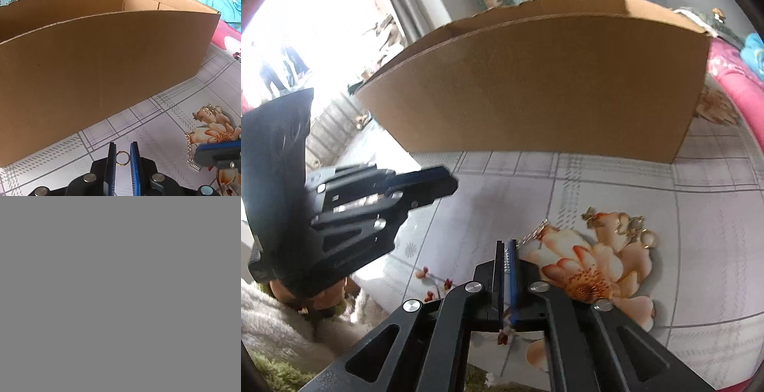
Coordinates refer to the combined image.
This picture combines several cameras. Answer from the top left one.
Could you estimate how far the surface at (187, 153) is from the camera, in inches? Roughly 5.8 inches
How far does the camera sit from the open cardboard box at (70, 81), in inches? Roughly 4.1 inches
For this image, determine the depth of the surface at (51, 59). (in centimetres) Roughly 8.4 centimetres
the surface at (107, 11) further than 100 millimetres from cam Yes
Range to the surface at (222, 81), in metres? Roughly 0.229 metres
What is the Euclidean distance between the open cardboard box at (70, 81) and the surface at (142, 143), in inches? Roughly 3.7 inches
